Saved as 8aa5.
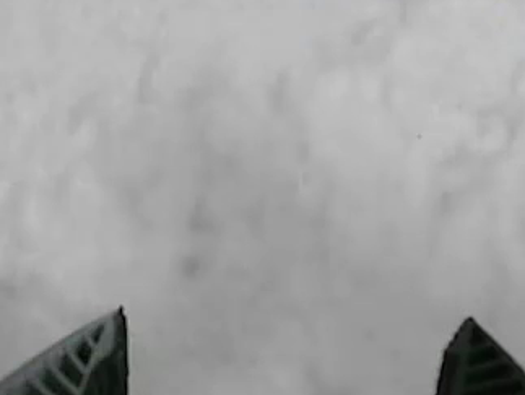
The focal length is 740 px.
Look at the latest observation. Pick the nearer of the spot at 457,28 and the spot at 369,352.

The spot at 369,352

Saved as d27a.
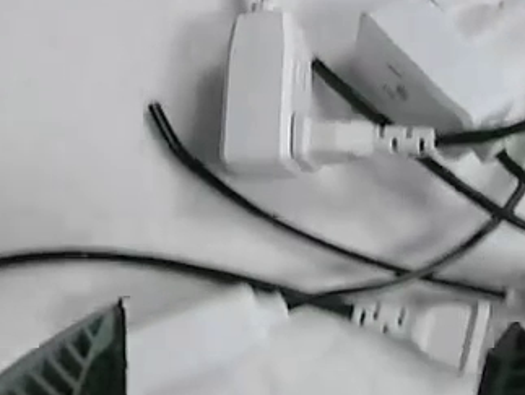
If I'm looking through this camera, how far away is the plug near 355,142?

0.207m

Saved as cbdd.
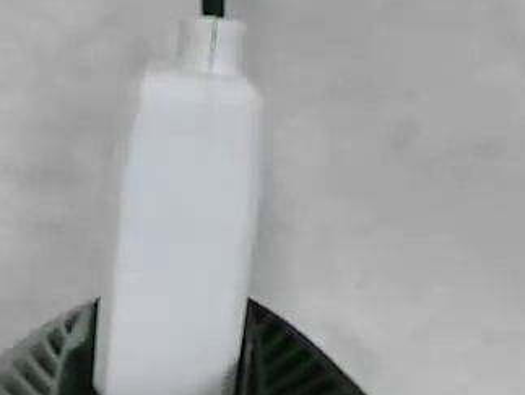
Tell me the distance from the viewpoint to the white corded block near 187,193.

0.106m

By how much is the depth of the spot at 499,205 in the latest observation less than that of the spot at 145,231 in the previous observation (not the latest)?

0.066m

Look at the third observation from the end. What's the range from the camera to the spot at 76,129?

0.176m

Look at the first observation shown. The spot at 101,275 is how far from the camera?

0.165m

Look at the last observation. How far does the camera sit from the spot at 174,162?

0.105m

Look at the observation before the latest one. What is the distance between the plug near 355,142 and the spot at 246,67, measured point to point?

0.036m

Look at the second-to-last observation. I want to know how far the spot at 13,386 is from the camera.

0.100m

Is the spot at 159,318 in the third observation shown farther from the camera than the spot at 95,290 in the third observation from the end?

Nope

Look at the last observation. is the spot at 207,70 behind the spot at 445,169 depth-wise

Nope

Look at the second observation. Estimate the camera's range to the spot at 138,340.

0.208m

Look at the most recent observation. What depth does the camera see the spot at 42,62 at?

0.126m

